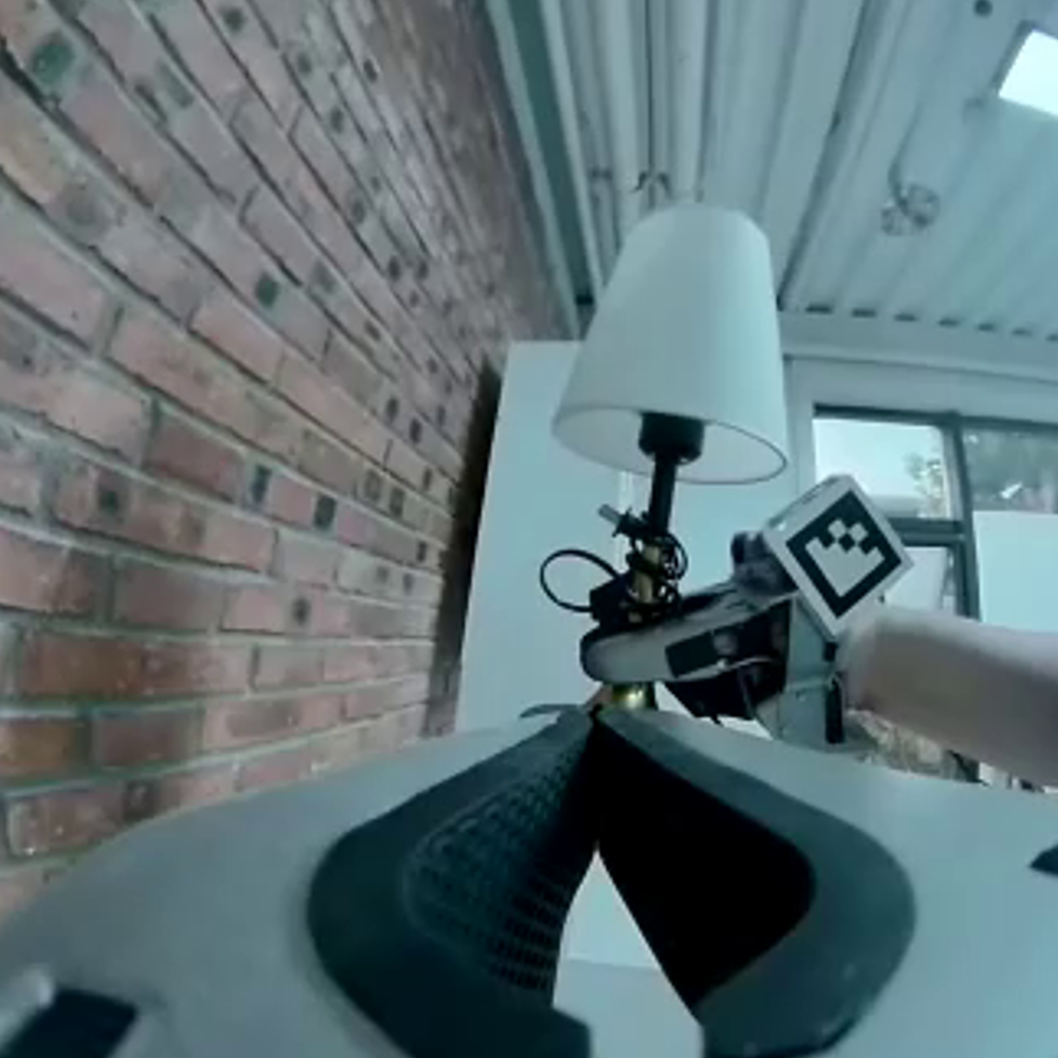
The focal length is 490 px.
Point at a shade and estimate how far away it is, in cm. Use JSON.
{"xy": [679, 339], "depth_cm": 27.7}
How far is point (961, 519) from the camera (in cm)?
224.1
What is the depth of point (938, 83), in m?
1.101
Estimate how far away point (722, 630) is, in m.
0.270
